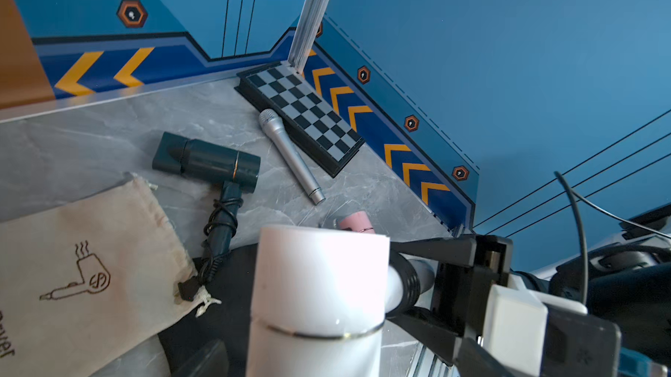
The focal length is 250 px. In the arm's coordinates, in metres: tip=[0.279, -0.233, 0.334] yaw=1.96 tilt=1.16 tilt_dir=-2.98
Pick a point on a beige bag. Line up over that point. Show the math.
Beige bag: pixel (93, 262)
Spot straight below the gripper: (343, 352)
Offset right in the image ≈ -0.199 m
Offset up in the image ≈ 0.125 m
Image right, in the arm's axes = (cos(yaw), sin(yaw)) = (cos(1.96), sin(1.96)) = (-0.379, 0.925)
Image up, in the arm's axes = (-sin(yaw), cos(yaw)) = (-0.925, -0.379)
Move = offset right · image right + offset up · image up = -0.199 · (-0.379, 0.925) + 0.125 · (-0.925, -0.379) = (-0.040, -0.231) m
Target = tip + move = (0.279, -0.233) + (-0.040, -0.231) = (0.239, -0.464) m
Length of the move = √((-0.040)² + (-0.231)²) = 0.234 m
Already lined up (within 0.02 m)? 0.234 ≥ 0.02, so no
